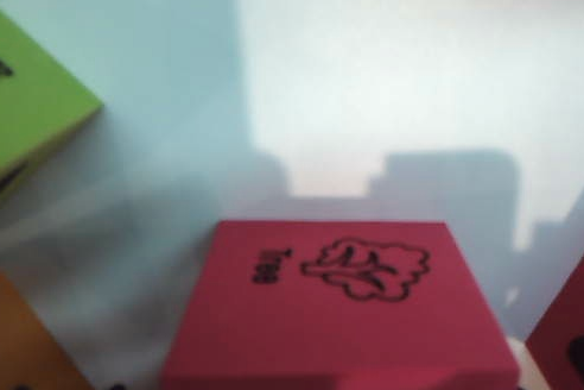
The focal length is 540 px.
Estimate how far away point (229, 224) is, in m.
0.12
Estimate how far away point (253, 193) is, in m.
0.12
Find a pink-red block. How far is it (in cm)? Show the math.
Position in the image: (341, 350)
Endpoints: (172, 348), (507, 348)
Apparent span = 507 - 172 = 335 px
True span ≈ 4.9 cm
Depth = focal length · true span / apparent span = 540 · 4.9 / 335 = 7.9 cm
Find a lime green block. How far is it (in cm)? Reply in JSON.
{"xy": [37, 104], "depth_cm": 8.7}
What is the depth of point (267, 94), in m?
0.11
